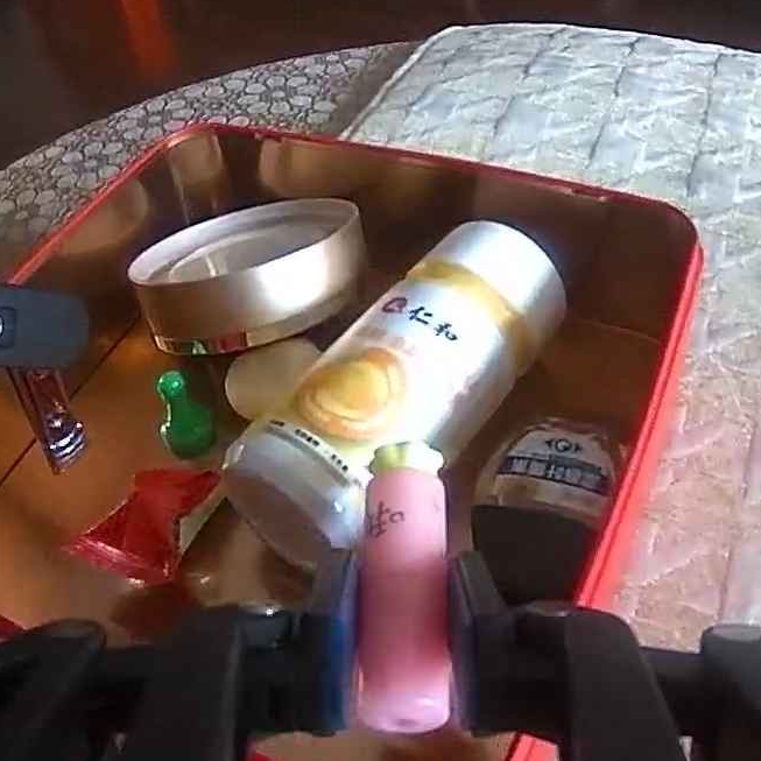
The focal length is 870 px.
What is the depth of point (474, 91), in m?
0.38
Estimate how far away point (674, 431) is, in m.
0.26
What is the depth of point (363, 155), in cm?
26.8
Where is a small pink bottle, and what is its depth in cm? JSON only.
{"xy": [404, 599], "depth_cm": 12.0}
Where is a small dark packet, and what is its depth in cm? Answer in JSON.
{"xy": [559, 471], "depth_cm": 21.8}
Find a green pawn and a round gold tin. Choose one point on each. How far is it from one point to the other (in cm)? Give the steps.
Green pawn: pixel (183, 413), depth ≈ 25.0 cm
Round gold tin: pixel (251, 290), depth ≈ 23.9 cm
Gap across the image ≈ 4.1 cm
Depth gap = 25.0 − 23.9 = 1.1 cm
Total distance = √(gap across the image² + depth gap²) = √(4.1² + 1.1²) = 4.2 cm
